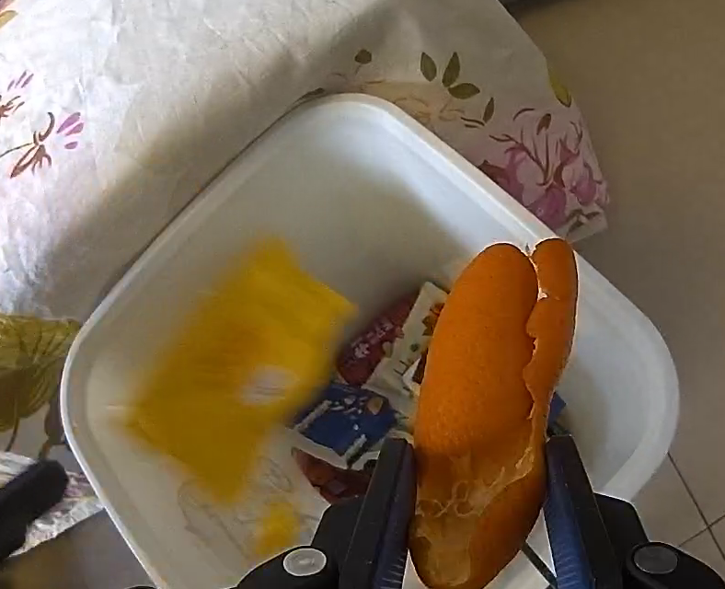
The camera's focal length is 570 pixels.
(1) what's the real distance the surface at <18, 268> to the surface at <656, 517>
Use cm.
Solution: 45.6
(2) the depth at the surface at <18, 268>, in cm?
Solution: 21.8
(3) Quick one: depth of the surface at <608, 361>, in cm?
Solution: 22.0
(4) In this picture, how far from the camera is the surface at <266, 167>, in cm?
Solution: 25.9
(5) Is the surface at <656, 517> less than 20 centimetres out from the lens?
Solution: no
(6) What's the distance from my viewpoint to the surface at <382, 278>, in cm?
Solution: 41.2
